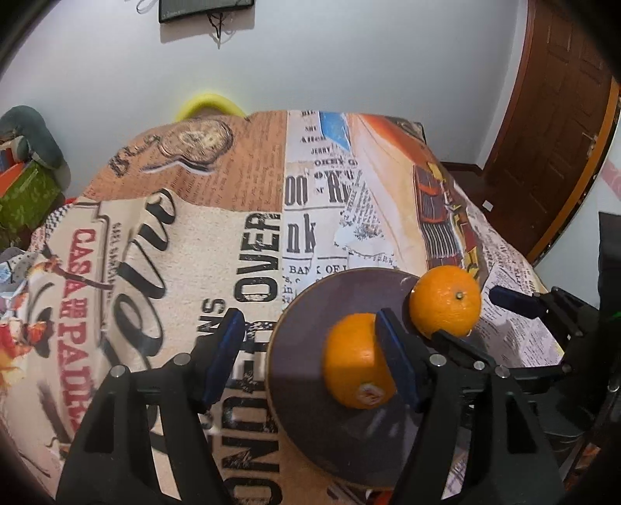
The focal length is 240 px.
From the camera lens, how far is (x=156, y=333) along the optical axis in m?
0.168

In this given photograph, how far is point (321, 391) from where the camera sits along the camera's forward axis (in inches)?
5.67

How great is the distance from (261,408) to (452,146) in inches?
77.75

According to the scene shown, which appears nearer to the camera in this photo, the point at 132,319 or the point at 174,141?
the point at 132,319

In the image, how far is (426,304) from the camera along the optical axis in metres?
0.168

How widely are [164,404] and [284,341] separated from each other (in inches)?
4.68

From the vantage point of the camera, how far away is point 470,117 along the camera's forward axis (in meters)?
1.290

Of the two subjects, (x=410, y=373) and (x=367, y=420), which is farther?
(x=367, y=420)

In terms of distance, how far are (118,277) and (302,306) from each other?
0.172 m

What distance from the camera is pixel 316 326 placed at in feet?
0.590

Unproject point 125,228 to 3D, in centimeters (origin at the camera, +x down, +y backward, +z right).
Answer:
(-2.5, -22.1, -22.2)

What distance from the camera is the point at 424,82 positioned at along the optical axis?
103.4 cm

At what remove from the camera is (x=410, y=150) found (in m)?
0.369

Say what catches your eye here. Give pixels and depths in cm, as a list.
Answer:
- dark round plate (311,389): 14.4 cm
- printed newspaper-collage cloth (217,249): 23.8 cm

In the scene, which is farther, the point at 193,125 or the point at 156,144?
the point at 193,125

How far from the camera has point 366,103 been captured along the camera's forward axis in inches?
43.25

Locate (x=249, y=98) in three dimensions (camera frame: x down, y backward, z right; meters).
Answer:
(-0.708, -0.929, -0.287)

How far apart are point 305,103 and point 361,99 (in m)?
0.314
